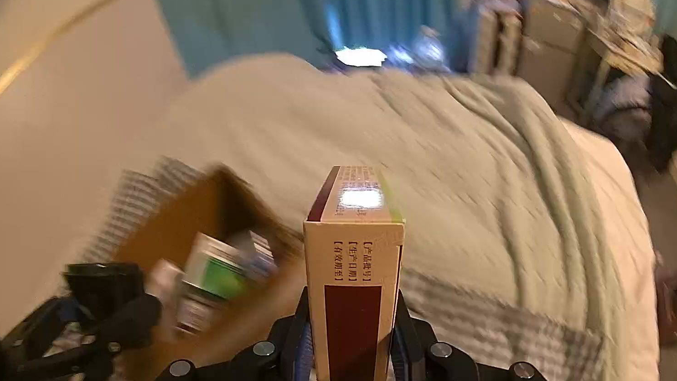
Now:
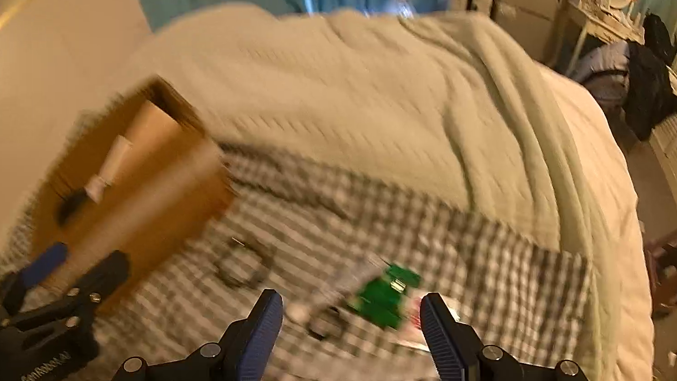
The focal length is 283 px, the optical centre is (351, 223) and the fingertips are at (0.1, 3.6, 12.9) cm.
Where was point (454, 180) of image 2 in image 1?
[507, 278]
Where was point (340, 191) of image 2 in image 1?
[417, 293]
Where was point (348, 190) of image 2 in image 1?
[423, 292]
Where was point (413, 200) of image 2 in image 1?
[475, 300]
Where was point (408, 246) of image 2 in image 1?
[469, 335]
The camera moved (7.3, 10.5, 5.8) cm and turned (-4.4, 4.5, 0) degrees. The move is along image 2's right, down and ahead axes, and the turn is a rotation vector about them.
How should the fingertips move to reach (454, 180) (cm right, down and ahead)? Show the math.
Match in image 1: (507, 278)
Lens distortion: too large to triangulate
Estimated depth ~ 32.9 cm
Right of the camera ~ 12.7 cm
Down from the camera ~ -5.3 cm
Offset = (right, down, depth) - fingertips = (12.7, -5.3, 32.9) - (0.1, 3.6, 12.9) = (12.6, -8.9, 20.0) cm
Would closing now pinch that exact spot? no
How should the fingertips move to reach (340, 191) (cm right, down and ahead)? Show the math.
Match in image 1: (417, 293)
Lens distortion: small
With the camera's turn undone = (417, 293) rotated by (4.4, -4.5, 0) degrees = (393, 269)
Shift in y = 269 - 191 = 78 px
Pixels from centre = 269 - 223 = 46 px
Depth = (focal length * move down - pixels from centre * move ahead) / shift = (283 * 10.5 - 46 * 5.8) / 78 = (2971.5 - 266.8) / 78 = 2704.7 / 78 = 34.7 cm
Right of the camera = (x - centre x) * depth / focal length = (340 - 351) * 34.7 / 283 = -1.3 cm
Down from the camera = (y - centre y) * depth / focal length = (191 - 223) * 34.7 / 283 = -3.9 cm
Offset = (right, down, depth) - fingertips = (-1.3, -3.9, 34.7) - (0.1, 3.6, 12.9) = (-1.4, -7.5, 21.8) cm
Would closing now pinch that exact spot? no
